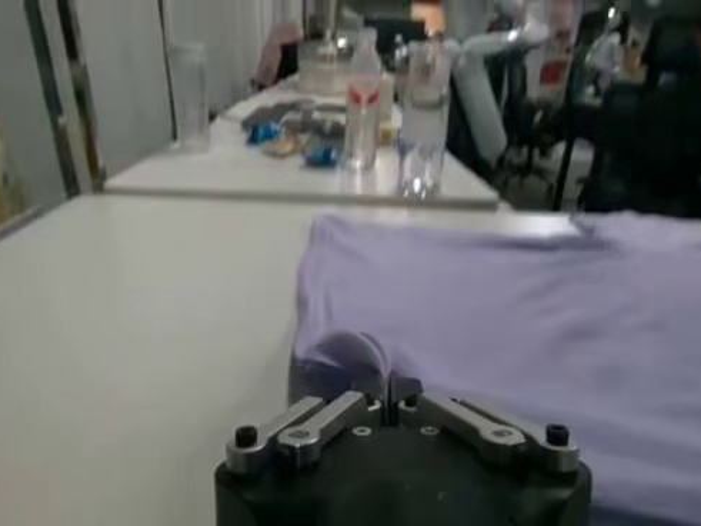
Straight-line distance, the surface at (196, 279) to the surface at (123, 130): 2359 millimetres.
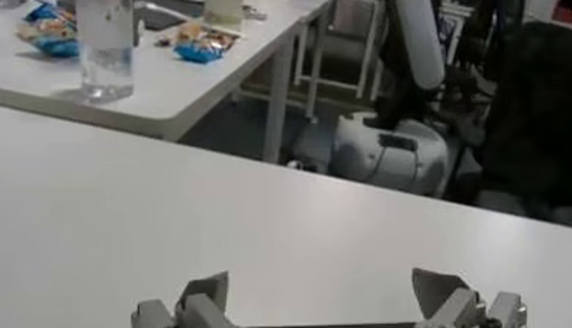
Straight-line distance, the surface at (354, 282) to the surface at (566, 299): 194 millimetres.
